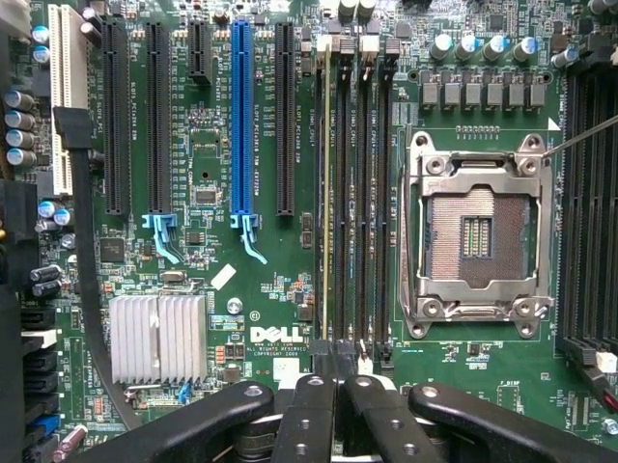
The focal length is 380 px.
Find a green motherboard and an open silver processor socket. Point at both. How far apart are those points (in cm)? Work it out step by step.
Green motherboard: pixel (261, 288), depth ≈ 19.4 cm
Open silver processor socket: pixel (477, 237), depth ≈ 19.1 cm
Difference across the image ≈ 11.2 cm
Depth difference = 19.4 - 19.1 = 0.3 cm
Straight-line distance = √(difference across the image² + depth difference²) = √(11.2² + 0.3²) = 11.2 cm
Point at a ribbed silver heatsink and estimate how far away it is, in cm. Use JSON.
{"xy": [157, 339], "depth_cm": 18.7}
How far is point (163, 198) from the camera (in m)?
0.18
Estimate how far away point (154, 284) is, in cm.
19.4
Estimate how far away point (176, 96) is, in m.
0.19
